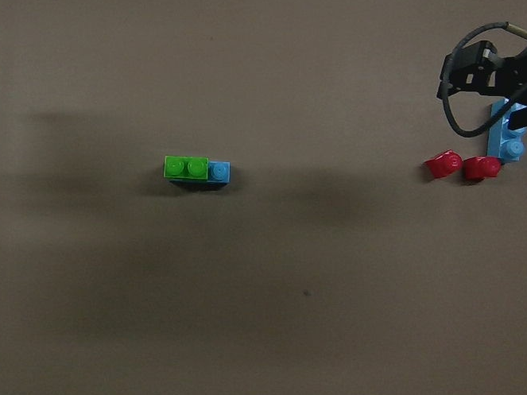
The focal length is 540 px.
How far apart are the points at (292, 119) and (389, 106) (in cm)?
15.7
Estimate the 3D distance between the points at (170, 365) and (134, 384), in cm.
6.0
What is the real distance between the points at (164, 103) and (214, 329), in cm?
35.9
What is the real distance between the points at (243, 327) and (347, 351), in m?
0.161
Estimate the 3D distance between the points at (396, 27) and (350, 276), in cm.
40.5
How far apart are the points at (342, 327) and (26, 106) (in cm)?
60.4
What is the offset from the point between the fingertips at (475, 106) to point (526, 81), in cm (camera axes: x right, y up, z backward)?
-1.7, 1.2, 12.7
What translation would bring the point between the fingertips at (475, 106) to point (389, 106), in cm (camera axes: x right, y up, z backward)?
-1.6, 2.3, -24.4
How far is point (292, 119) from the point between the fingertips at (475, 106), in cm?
29.5
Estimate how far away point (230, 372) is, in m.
0.816
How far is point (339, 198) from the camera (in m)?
0.850
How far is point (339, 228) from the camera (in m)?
0.846
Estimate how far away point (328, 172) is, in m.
0.852
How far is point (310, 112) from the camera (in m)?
0.869
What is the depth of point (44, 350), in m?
0.822
